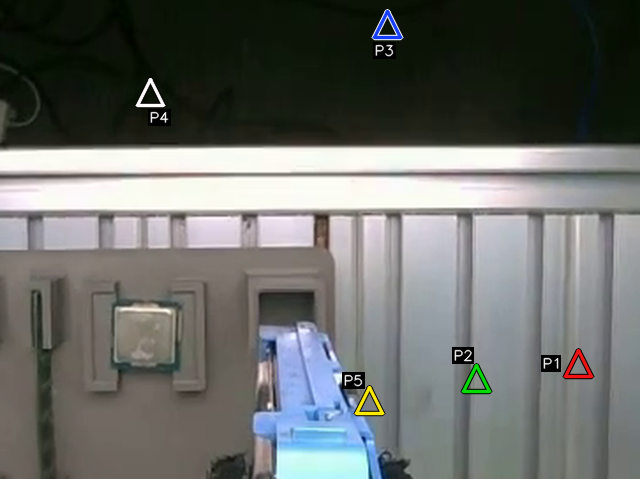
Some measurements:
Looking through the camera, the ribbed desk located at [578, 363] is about 16.0 inches away.
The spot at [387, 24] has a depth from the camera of 47.4 inches.
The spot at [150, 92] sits 46.4 inches from the camera.
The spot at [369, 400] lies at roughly 15.6 inches from the camera.
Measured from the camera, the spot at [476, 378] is 15.8 inches away.
